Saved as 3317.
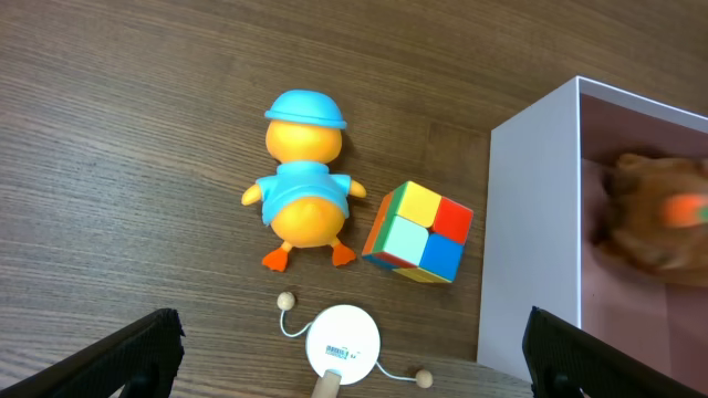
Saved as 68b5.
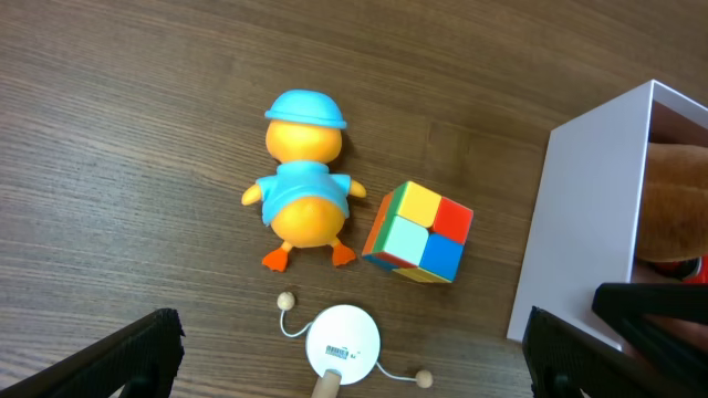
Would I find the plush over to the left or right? right
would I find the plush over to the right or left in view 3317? right
